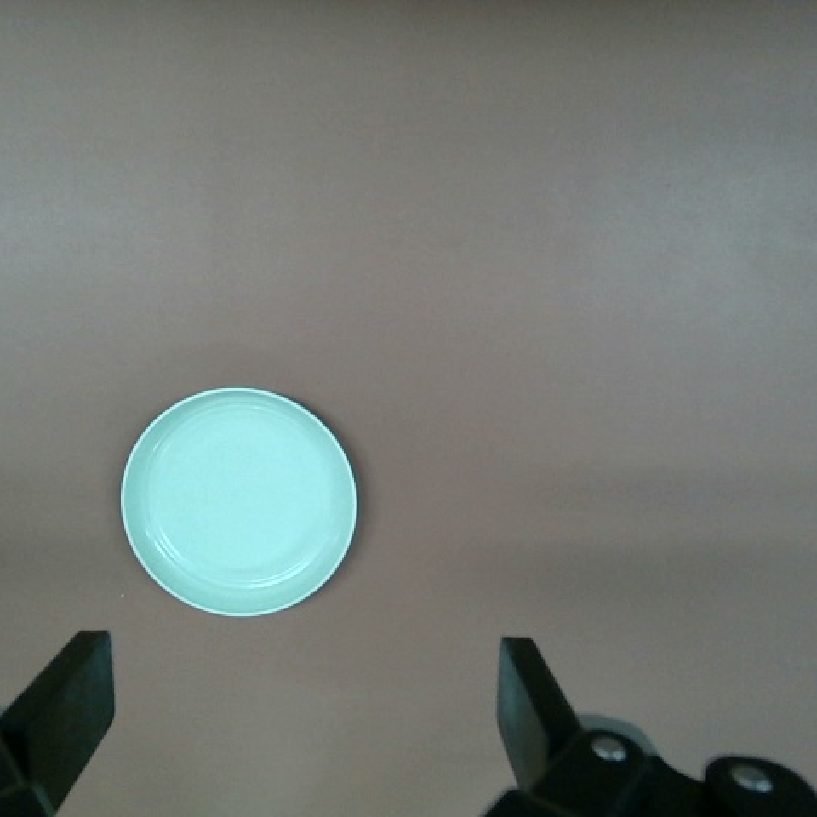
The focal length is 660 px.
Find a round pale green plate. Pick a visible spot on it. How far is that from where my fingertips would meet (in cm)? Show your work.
Where the fingertips would meet: pixel (311, 650), depth ≈ 16.4 cm
Round pale green plate: pixel (239, 501), depth ≈ 57.4 cm
Ahead = object depth - fingertip depth = 57.4 - 16.4 = 41.0 cm
Right of the fingertips ≈ -9.0 cm
Down from the fingertips ≈ 1.9 cm
Total distance = √(ahead² + right² + down²) = √(41.0² + (-9.0)² + 1.9²) = 42.0 cm
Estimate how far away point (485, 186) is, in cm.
53.9
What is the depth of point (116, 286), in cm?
55.5
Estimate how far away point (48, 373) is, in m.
0.567
